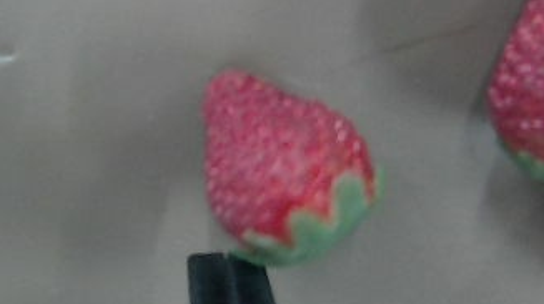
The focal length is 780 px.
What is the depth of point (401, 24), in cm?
15.0
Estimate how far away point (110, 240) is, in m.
0.165
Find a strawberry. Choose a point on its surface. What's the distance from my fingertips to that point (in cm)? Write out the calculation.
Where the fingertips would meet: at (227, 302), depth ≈ 15.9 cm
Strawberry: at (293, 183), depth ≈ 13.1 cm
Ahead = object depth - fingertip depth = 13.1 - 15.9 = -2.8 cm
Right of the fingertips ≈ 0.9 cm
Down from the fingertips ≈ -2.7 cm
Distance = √(ahead² + right² + down²) = √((-2.8)² + 0.9² + (-2.7)²) = 4.0 cm
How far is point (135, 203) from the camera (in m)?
0.161
